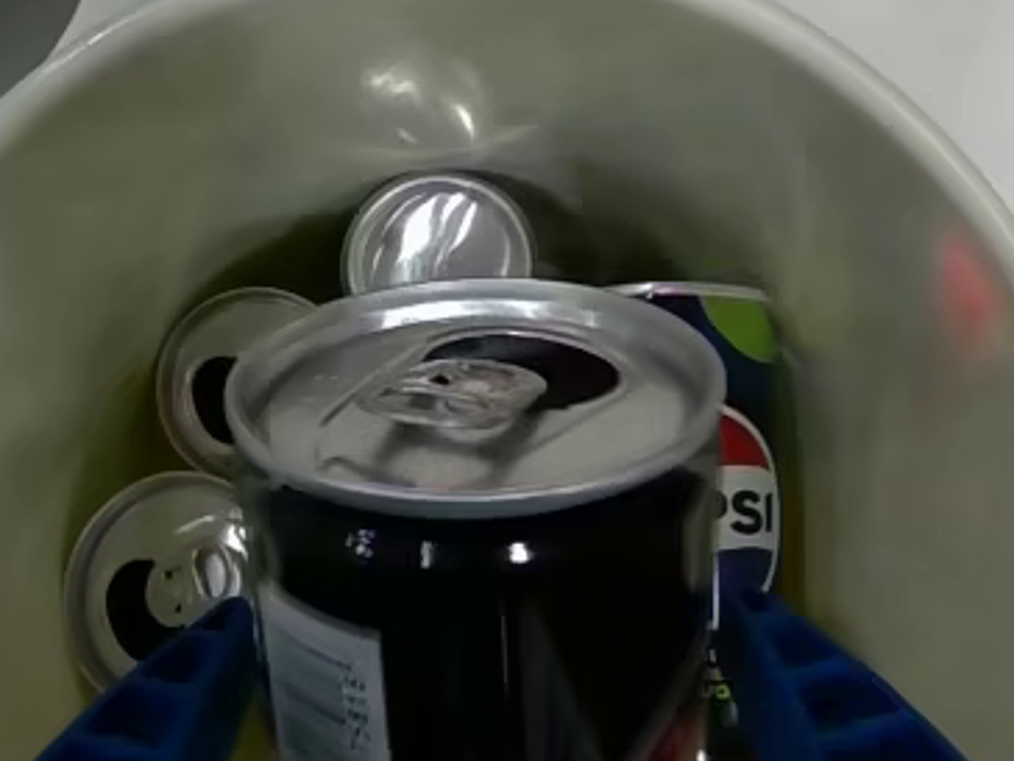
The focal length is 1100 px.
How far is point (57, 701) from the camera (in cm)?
22.7
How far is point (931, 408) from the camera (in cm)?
20.9
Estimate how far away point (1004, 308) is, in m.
0.177
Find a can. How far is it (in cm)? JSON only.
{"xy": [193, 369], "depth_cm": 27.9}
